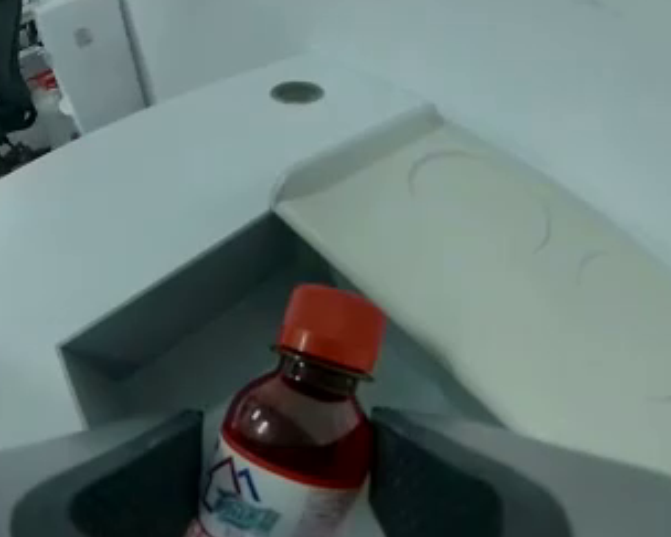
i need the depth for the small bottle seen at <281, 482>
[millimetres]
The camera is 73 mm from the small bottle seen at <281, 482>.

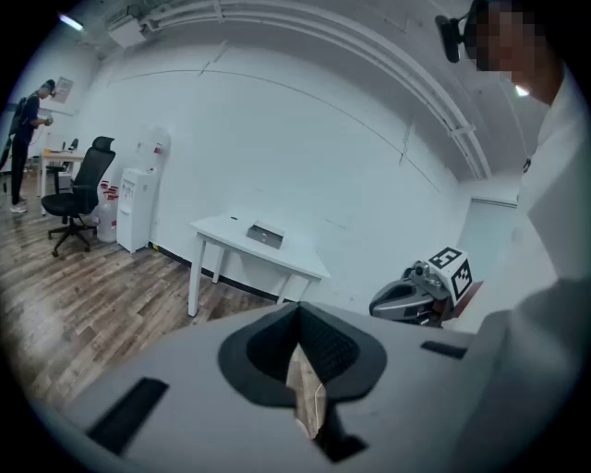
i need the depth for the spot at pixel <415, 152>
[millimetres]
The camera is 1056 mm from the spot at pixel <415, 152>.

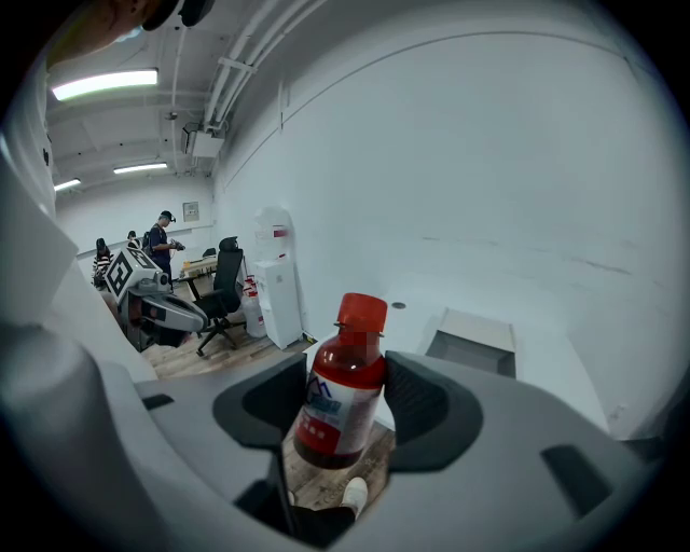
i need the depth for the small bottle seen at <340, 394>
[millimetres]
The camera is 72 mm from the small bottle seen at <340, 394>.

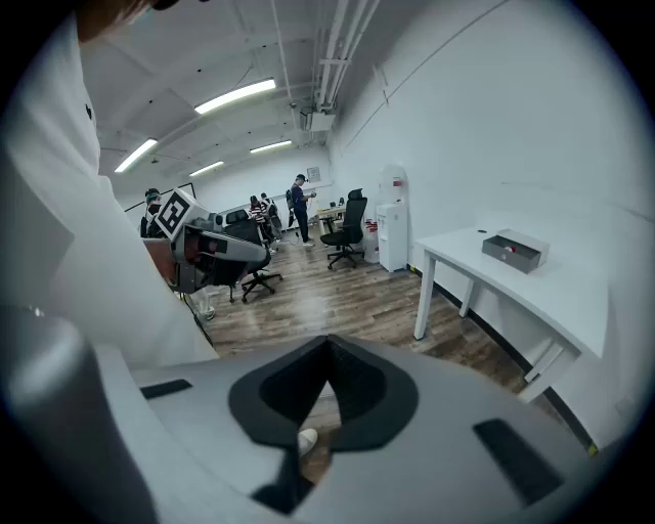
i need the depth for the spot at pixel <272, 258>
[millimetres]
The camera is 2836 mm from the spot at pixel <272, 258>.

